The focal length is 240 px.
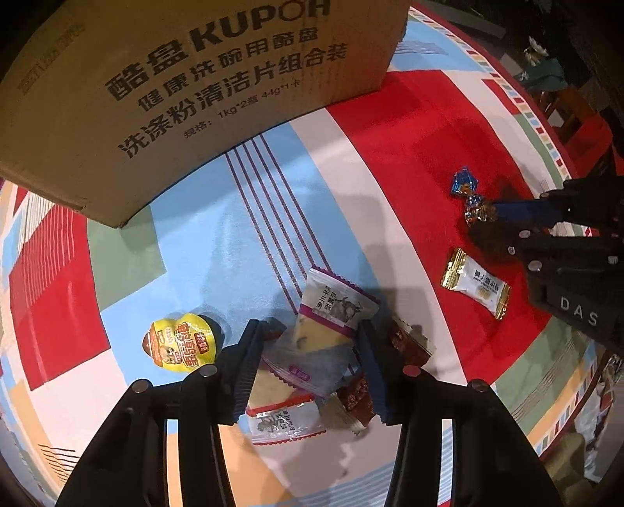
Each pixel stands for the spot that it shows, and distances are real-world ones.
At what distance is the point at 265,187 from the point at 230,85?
0.061 metres

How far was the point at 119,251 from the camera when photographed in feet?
0.402

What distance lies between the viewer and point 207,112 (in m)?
0.096

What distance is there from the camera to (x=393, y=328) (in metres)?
0.115

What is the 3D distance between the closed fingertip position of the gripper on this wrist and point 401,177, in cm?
10.5

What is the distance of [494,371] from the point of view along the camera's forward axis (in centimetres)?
11.5

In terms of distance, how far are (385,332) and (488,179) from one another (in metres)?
0.139

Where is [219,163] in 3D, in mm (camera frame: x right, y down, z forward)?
(-56, -63, 132)

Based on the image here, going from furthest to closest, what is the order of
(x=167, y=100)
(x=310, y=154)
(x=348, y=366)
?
(x=310, y=154) > (x=348, y=366) > (x=167, y=100)

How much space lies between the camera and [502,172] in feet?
0.448

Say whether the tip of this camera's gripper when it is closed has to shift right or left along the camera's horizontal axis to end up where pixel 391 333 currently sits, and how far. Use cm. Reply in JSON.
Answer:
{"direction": "right", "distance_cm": 4.2}

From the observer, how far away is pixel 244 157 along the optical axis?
5.21 inches

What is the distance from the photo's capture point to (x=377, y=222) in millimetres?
127

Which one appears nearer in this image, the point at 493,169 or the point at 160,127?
the point at 160,127

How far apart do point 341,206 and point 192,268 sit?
90mm

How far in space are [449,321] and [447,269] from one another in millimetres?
31

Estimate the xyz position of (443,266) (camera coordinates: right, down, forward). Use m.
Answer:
(0.078, 0.001, 0.124)

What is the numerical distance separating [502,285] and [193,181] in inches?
8.03

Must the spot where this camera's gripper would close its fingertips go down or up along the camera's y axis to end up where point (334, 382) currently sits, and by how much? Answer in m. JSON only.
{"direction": "down", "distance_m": 0.022}

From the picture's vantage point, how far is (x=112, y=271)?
121 millimetres

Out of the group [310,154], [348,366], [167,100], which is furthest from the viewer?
[310,154]

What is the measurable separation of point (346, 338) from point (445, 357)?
0.210ft

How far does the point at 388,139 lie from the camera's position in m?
0.136

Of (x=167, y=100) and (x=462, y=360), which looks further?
(x=462, y=360)

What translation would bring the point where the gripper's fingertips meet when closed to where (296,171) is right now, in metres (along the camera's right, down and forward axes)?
(-0.007, -0.089, 0.000)

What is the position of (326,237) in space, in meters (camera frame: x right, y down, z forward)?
(0.009, -0.015, 0.125)

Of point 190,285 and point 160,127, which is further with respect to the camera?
point 190,285
